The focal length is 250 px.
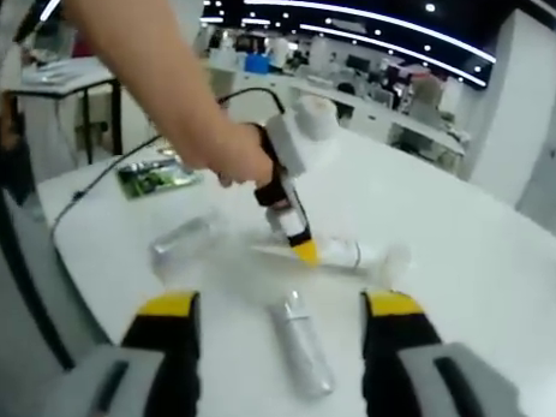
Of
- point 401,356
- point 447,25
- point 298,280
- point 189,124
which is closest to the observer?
point 401,356

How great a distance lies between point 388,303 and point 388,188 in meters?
0.593

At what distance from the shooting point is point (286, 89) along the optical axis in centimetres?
259.4

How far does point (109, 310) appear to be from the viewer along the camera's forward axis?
203 mm

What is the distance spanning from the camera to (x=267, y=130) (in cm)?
24.7

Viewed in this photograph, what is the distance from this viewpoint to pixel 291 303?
0.248 m

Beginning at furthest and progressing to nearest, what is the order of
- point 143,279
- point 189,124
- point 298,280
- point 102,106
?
1. point 102,106
2. point 298,280
3. point 143,279
4. point 189,124

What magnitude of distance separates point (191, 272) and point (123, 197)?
19.3cm

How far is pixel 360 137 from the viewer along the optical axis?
1043mm

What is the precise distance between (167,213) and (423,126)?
2.953 m

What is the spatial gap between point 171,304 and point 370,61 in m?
5.535

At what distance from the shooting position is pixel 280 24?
442.1cm

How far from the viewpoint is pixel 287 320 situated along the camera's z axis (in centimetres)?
23.3

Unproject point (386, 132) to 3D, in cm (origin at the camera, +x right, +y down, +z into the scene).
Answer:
(102.4, -69.8, 214.3)

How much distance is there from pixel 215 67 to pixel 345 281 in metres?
3.414

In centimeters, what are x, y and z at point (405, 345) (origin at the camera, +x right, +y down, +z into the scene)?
(4.1, 4.6, 6.6)

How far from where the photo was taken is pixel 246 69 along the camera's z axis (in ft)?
9.079

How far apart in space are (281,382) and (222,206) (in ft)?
0.945

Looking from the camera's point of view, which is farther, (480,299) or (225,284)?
(480,299)

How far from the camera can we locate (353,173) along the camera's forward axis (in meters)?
0.653

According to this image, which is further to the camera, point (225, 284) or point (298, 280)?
point (298, 280)

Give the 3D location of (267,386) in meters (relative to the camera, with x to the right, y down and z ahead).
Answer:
(-0.010, 0.163, 0.187)

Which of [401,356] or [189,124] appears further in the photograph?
[189,124]
